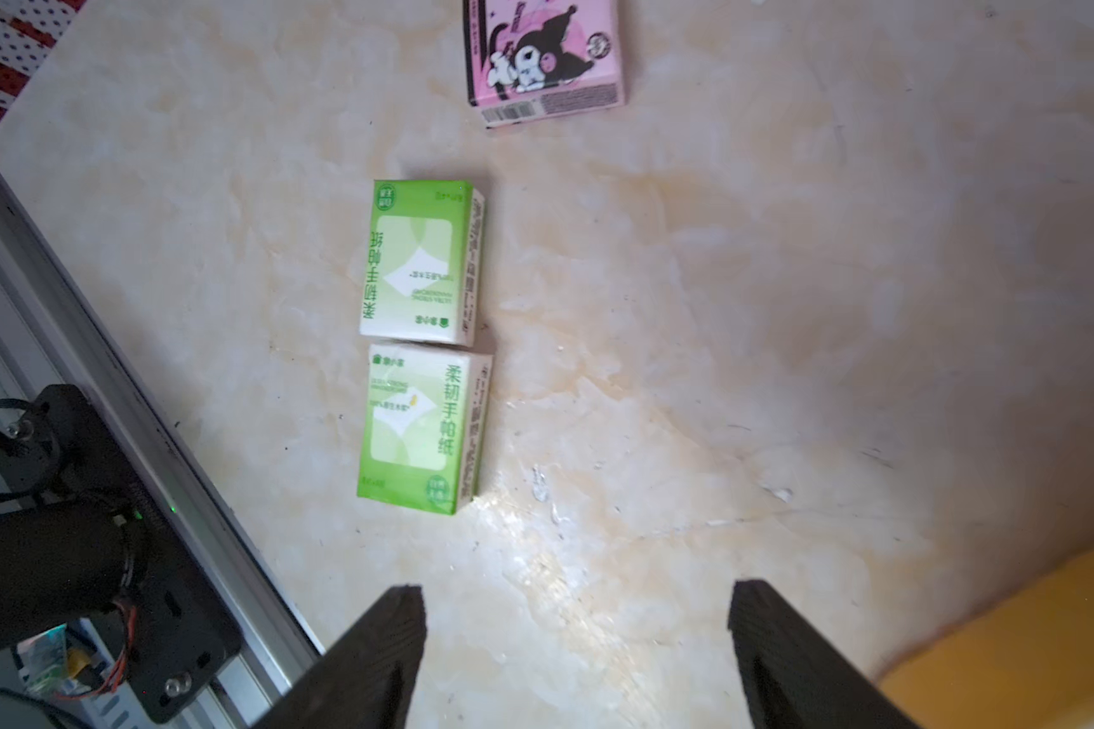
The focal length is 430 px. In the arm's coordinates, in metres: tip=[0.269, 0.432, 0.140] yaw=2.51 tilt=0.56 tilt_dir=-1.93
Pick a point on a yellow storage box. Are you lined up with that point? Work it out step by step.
Yellow storage box: at (1047, 628)
Going straight down, the gripper lands at: (613, 502)
Offset right in the picture ≈ 0.170 m
Offset up in the picture ≈ -0.034 m
Picture right, in the arm's axes = (cos(yaw), sin(yaw)) = (cos(2.51), sin(2.51)) = (-0.807, 0.590)
Picture up, in the arm's axes = (-sin(yaw), cos(yaw)) = (-0.590, -0.807)
Move = offset right × picture right + offset up × picture up = 0.170 × (-0.807, 0.590) + (-0.034) × (-0.590, -0.807) = (-0.117, 0.128) m
Goal = tip + move = (0.269, 0.432) + (-0.117, 0.128) = (0.152, 0.560) m
Distance to move = √((-0.117)² + 0.128²) = 0.173 m
Lined up (within 0.02 m)? 0.173 ≥ 0.02, so no
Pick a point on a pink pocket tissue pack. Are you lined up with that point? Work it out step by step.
Pink pocket tissue pack: at (543, 60)
Going straight down, the gripper lands at: (613, 502)
Offset right in the picture ≈ -0.031 m
Offset up in the picture ≈ 0.197 m
Picture right, in the arm's axes = (cos(yaw), sin(yaw)) = (cos(2.51), sin(2.51)) = (-0.807, 0.590)
Picture up, in the arm's axes = (-sin(yaw), cos(yaw)) = (-0.590, -0.807)
Move = offset right × picture right + offset up × picture up = -0.031 × (-0.807, 0.590) + 0.197 × (-0.590, -0.807) = (-0.091, -0.177) m
Goal = tip + move = (0.269, 0.432) + (-0.091, -0.177) = (0.178, 0.255) m
Distance to move = √((-0.091)² + (-0.177)²) = 0.199 m
Lined up (within 0.02 m)? 0.199 ≥ 0.02, so no
